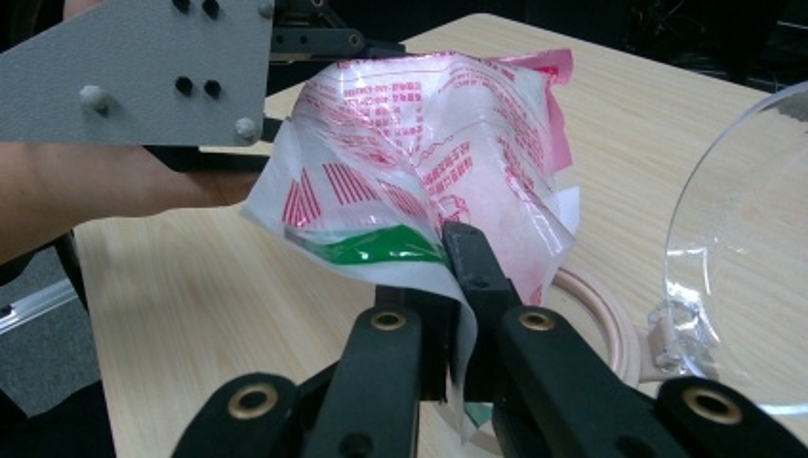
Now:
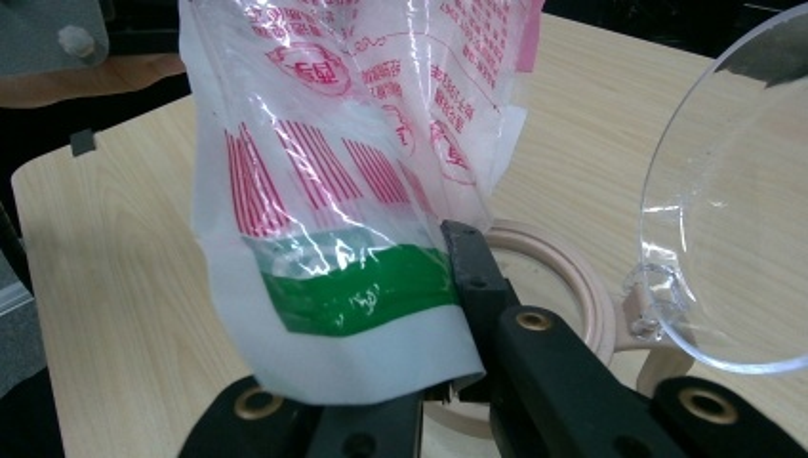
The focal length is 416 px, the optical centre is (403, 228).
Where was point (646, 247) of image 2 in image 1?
[671, 286]
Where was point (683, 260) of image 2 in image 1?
[707, 301]
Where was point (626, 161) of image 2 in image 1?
[651, 188]
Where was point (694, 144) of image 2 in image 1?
[718, 190]
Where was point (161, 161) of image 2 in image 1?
hidden
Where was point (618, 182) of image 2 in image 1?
[643, 209]
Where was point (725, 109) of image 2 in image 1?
[747, 161]
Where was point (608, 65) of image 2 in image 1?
[635, 91]
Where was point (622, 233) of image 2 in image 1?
[646, 261]
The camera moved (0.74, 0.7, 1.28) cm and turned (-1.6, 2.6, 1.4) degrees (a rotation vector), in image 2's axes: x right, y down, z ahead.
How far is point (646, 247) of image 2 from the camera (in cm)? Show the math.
In image 1: (671, 286)
Lens distortion: small
Corrected for the turn = (671, 286) rotated by (1.6, -2.6, -1.4) degrees = (645, 267)
Shift in y = 267 − 247 = 20 px
Pixels from centre = 267 − 228 = 39 px
Depth = (focal length × move down − pixels from centre × move ahead) ÷ shift = (416 × 0.7 − 39 × 1.28) ÷ 20 = (291.2 − 49.92) ÷ 20 = 241.28 ÷ 20 = 12.1 cm
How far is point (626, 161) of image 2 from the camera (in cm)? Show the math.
In image 1: (651, 188)
Lens distortion: small
Corrected for the turn = (651, 188) rotated by (1.6, -2.6, -1.4) degrees = (626, 172)
Shift in y = 172 − 161 = 11 px
Pixels from centre = 172 − 228 = -56 px
Depth = (focal length × move down − pixels from centre × move ahead) ÷ shift = (416 × 0.7 − (-56) × 1.28) ÷ 11 = (291.2 − (-71.68)) ÷ 11 = 362.88 ÷ 11 = 33.0 cm
